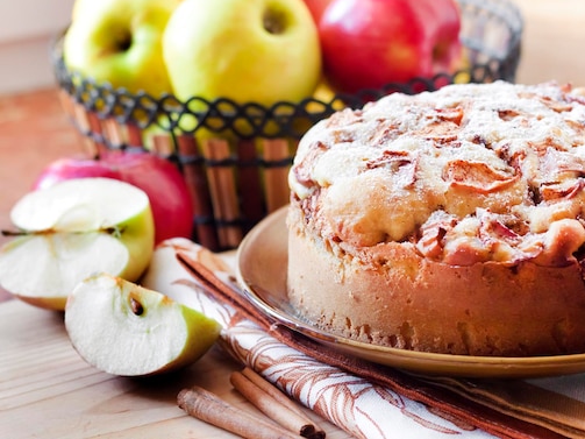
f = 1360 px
How far is the red apple at pixel (x=140, y=177) from me, looking through this camera (centimetres)? Format: JSON

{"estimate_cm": 72.1}

Range to the sliced apple wedge at pixel (x=135, y=327) (centimetres)? Format: JSON

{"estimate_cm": 59.5}

From where the camera stands, is the cinnamon stick at pixel (x=269, y=388) or the wire basket closer? Format: JSON

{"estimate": "cinnamon stick"}

distance from camera to the green apple at pixel (x=243, y=43) (centimetres)? Format: JSON

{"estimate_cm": 71.8}

